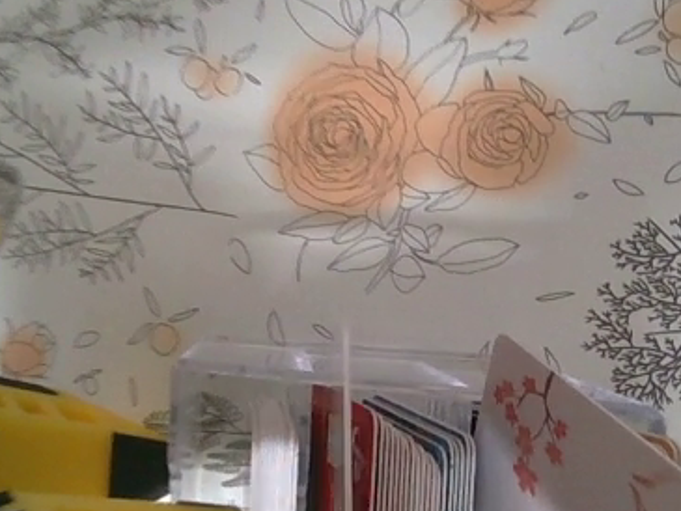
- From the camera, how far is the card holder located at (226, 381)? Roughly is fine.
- 6 inches
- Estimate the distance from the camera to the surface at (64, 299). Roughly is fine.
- 9 inches
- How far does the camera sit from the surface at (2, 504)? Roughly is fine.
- 5 inches
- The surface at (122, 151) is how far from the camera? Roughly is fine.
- 9 inches
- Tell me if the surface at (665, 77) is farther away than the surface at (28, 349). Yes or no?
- No
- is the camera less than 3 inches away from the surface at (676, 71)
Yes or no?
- No
